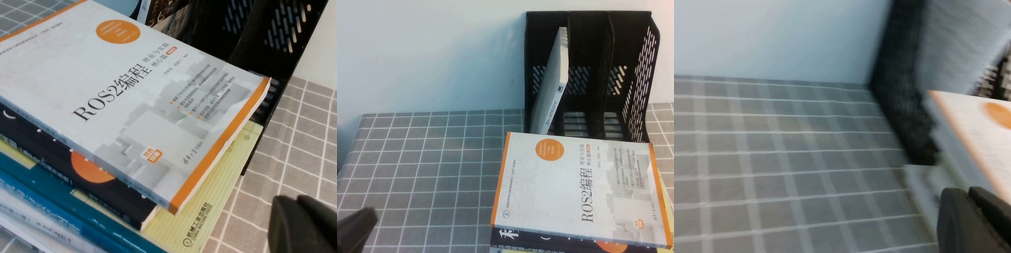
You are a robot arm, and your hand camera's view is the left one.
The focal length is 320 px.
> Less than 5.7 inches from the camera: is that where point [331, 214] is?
yes
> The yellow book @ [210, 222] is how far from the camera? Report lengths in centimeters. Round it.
26 centimeters
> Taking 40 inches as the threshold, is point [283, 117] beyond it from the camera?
no
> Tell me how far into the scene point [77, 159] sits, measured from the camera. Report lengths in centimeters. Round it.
27 centimeters
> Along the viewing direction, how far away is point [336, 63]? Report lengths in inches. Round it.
23 inches
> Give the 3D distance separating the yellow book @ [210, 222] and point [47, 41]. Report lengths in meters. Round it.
0.26 meters
